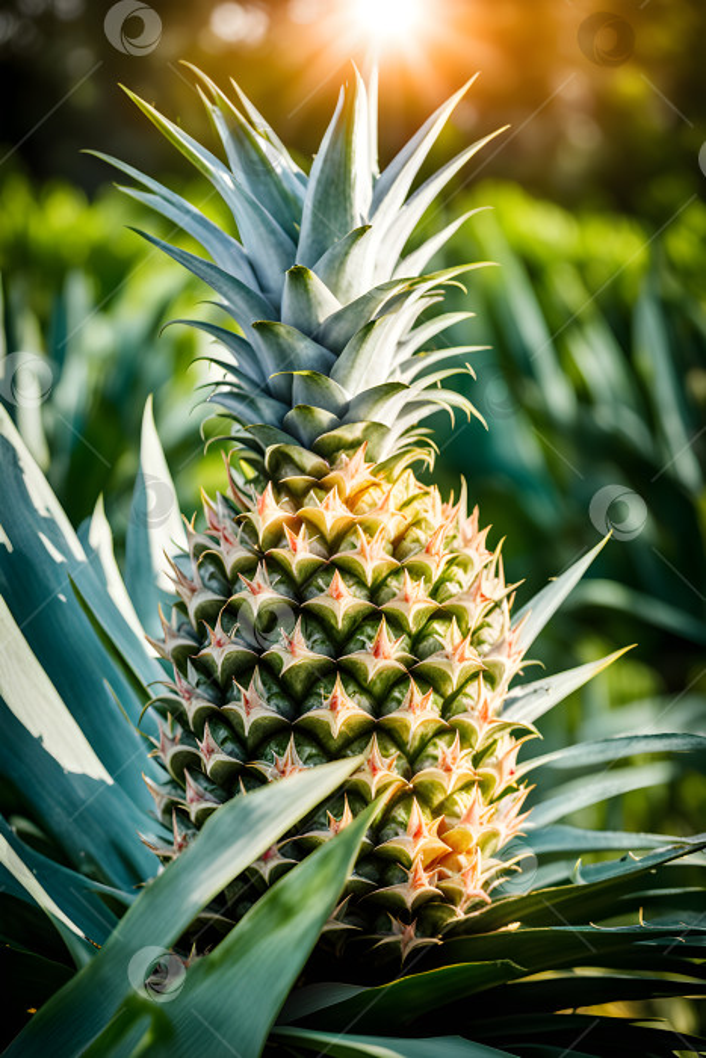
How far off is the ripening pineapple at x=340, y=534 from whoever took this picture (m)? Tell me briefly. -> About 0.408 meters from the camera.
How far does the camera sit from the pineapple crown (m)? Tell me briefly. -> I'd estimate 0.415 meters.
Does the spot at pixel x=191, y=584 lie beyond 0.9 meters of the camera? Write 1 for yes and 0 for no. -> 0
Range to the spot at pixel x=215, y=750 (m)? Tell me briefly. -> It's 0.394 meters away.
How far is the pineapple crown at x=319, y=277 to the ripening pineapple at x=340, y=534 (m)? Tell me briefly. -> 0.090 meters or so.
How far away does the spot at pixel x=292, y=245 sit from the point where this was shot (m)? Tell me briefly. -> Roughly 0.428 meters from the viewpoint.
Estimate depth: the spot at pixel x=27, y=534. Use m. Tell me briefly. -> It's about 0.433 meters away.
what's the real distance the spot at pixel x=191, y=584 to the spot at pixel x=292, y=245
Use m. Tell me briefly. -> Looks like 0.126 meters.
